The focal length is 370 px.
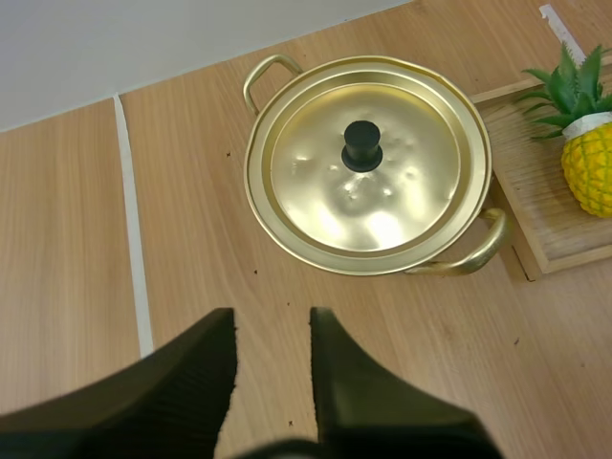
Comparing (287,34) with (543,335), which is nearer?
(543,335)

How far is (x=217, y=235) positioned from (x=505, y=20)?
1.171 feet

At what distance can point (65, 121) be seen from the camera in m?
0.407

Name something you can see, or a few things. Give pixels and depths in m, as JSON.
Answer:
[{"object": "lidded golden metal pot", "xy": [255, 185], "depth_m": 0.269}]

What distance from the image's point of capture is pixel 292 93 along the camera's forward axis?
28.6 cm

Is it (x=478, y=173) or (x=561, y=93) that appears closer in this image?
(x=478, y=173)

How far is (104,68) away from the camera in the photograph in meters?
0.377

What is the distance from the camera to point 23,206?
1.246 ft

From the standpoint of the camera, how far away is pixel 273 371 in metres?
0.296

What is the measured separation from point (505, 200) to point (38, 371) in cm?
41.9

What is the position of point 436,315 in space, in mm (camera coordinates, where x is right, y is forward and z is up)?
(98, 292, -68)

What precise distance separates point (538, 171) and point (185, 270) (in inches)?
12.47

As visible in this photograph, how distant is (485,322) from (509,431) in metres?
0.076

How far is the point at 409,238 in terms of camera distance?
24.4 centimetres

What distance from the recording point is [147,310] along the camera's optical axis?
0.326 m

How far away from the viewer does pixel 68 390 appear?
313 millimetres

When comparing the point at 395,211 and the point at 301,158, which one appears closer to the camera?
the point at 395,211

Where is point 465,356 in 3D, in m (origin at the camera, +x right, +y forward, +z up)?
(0.116, 0.280, -0.097)
